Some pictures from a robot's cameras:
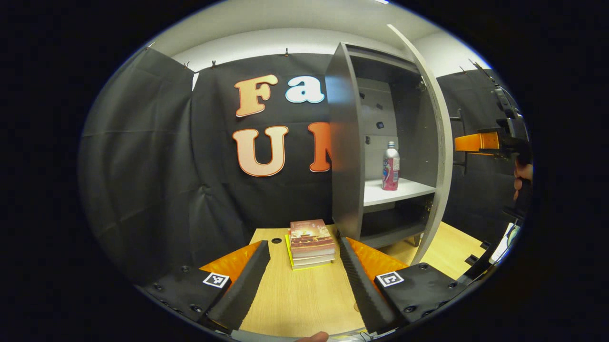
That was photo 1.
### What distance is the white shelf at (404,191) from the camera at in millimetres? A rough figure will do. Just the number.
481

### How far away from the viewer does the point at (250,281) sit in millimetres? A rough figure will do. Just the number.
80

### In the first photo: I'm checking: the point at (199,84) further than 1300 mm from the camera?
No.

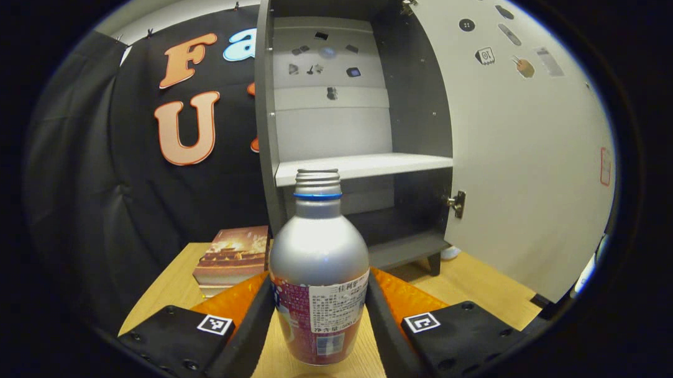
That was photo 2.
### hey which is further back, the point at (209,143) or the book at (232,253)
point at (209,143)

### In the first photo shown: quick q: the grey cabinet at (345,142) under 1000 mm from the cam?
Yes.

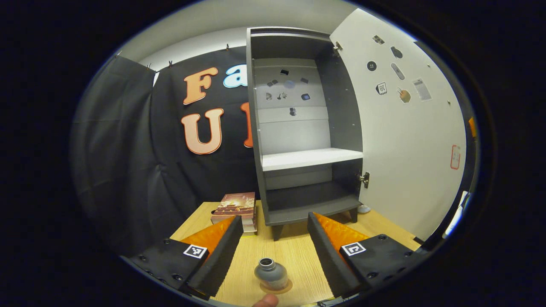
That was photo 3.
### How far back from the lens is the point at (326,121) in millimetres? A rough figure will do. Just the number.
671

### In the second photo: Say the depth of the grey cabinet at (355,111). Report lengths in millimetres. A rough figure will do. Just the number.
578

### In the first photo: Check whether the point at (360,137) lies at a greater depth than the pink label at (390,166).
No.

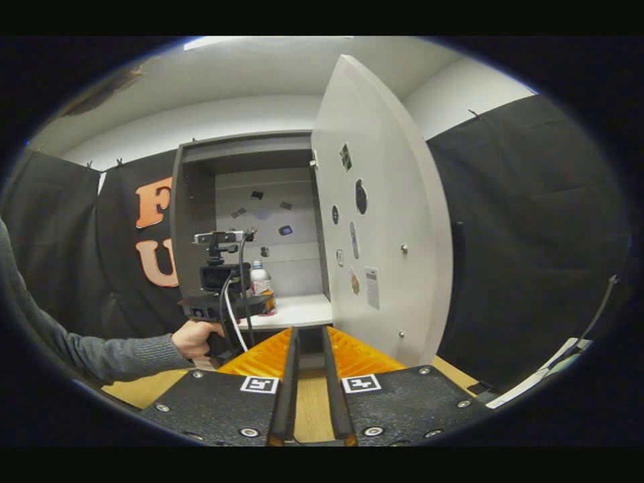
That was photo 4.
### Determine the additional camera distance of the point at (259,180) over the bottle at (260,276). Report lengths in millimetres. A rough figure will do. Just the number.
195

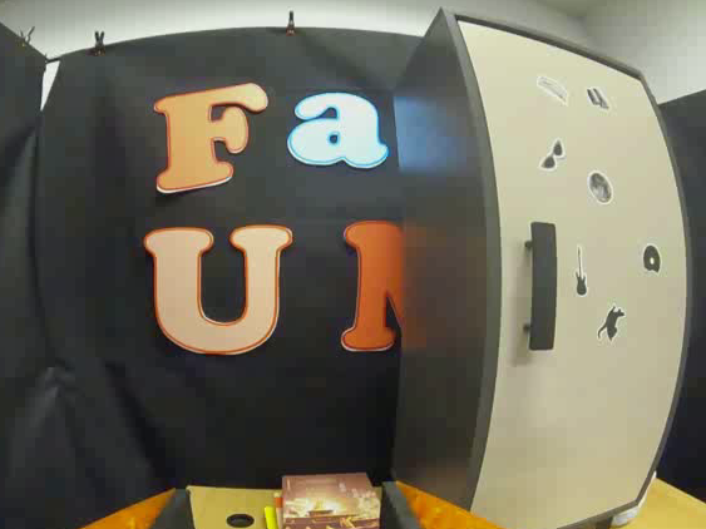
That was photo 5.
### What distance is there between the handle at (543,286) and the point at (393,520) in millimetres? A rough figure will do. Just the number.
345

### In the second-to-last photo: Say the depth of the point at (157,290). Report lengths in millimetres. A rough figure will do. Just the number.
866

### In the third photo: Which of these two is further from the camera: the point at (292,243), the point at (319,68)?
point at (319,68)

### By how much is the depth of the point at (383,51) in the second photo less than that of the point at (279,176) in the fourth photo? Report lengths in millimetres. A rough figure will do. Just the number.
312

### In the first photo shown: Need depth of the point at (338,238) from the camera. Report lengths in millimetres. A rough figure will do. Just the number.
730

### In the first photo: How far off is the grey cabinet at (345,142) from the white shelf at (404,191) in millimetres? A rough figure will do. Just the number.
308

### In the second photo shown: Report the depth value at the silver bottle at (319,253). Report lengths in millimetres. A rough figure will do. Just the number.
98

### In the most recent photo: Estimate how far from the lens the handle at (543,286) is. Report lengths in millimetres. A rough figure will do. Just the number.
395

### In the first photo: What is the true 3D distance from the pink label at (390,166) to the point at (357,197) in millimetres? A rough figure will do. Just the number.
203

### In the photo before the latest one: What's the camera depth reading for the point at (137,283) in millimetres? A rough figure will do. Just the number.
808

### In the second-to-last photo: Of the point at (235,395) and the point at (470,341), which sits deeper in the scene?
point at (470,341)

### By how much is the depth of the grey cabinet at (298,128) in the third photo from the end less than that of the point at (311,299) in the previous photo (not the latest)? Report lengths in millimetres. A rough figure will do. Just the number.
126

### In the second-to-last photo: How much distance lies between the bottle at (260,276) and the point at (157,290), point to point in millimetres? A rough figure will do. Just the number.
753

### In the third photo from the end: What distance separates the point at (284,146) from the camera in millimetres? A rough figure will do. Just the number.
671

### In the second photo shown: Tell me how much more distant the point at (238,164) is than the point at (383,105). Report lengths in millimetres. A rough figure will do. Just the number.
109

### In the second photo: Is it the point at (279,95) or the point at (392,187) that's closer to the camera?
point at (279,95)

